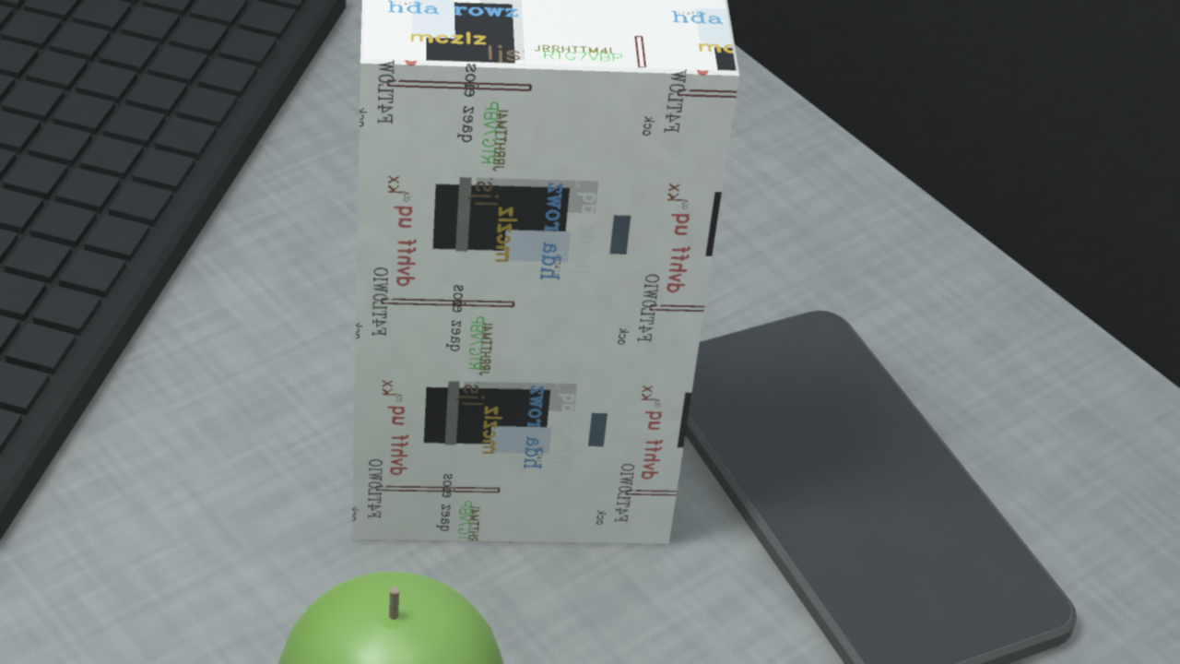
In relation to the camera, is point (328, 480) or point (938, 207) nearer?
point (328, 480)

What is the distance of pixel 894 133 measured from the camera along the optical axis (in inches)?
53.16

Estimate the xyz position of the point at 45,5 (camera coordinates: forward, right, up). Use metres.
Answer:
(0.872, -0.199, 0.120)

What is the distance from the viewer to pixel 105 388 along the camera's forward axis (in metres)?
0.75

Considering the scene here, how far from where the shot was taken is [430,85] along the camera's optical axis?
60.1 centimetres

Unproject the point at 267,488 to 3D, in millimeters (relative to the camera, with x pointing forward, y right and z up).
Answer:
(727, -98, -48)

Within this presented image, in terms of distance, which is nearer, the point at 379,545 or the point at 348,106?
the point at 379,545

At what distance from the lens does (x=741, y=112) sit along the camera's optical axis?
0.89 meters

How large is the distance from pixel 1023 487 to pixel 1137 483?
0.04 m

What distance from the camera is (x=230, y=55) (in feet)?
2.82

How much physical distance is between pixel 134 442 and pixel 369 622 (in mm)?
151

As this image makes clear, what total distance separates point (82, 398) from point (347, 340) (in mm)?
89

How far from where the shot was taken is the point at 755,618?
70.4 centimetres

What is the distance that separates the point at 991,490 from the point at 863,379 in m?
0.06

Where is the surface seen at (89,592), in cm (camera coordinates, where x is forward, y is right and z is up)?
(69.1, -14.5, -7.5)

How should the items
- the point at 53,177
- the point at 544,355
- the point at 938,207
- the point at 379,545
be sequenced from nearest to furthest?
the point at 544,355
the point at 379,545
the point at 53,177
the point at 938,207

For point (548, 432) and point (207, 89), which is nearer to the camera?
point (548, 432)

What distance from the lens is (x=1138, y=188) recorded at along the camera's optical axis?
3.978ft

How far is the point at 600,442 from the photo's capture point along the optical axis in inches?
27.19

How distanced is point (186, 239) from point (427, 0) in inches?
8.29

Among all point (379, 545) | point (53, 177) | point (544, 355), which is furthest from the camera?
point (53, 177)

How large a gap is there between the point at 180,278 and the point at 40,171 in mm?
62

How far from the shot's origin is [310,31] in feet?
2.88
